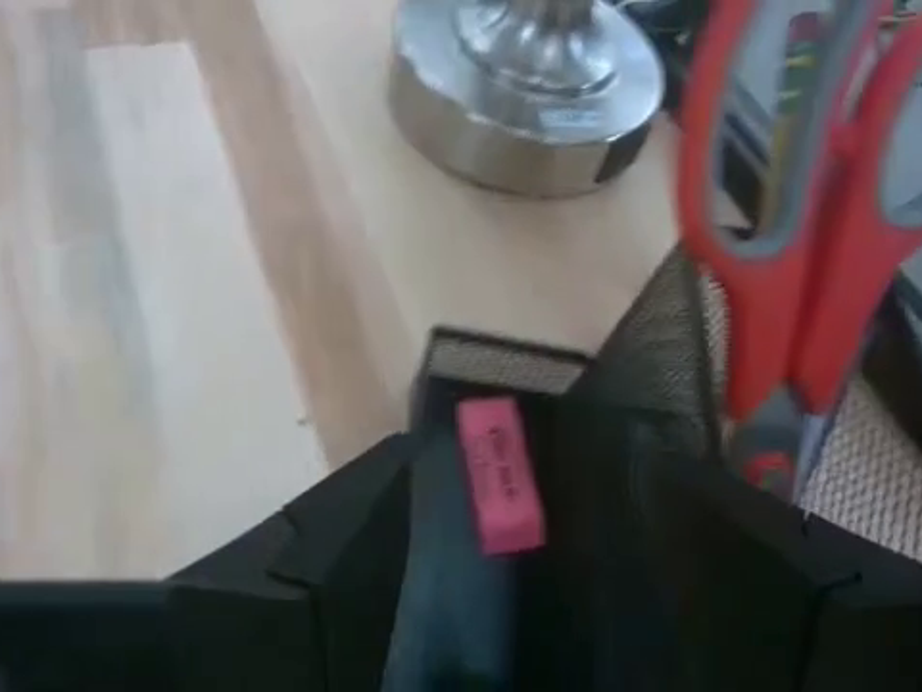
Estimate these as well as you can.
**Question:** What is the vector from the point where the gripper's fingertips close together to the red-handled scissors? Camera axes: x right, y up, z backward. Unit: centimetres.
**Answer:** (6.6, 4.8, -2.5)

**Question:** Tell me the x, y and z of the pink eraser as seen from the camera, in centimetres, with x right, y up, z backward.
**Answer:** (1.0, -4.0, -19.6)

